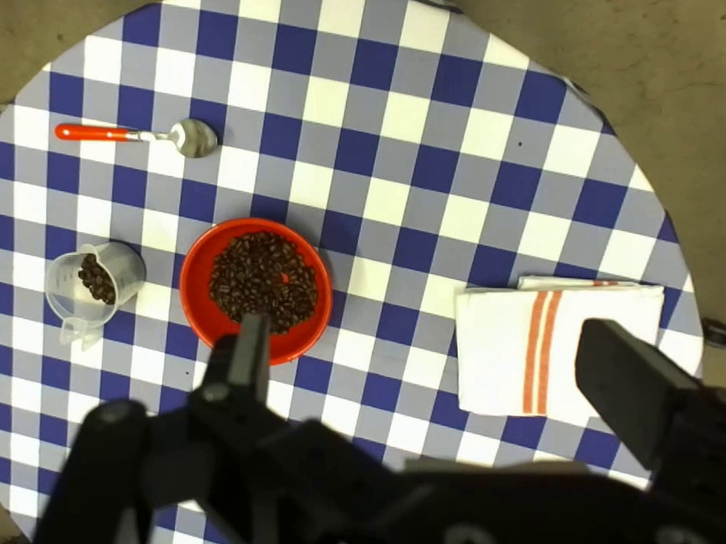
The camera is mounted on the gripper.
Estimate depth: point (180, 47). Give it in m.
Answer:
0.567 m
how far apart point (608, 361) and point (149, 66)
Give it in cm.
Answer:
56.3 cm
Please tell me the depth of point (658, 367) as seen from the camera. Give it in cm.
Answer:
13.8 cm
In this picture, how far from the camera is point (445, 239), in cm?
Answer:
59.8 cm
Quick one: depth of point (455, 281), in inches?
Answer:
24.0 in
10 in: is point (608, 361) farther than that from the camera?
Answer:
no
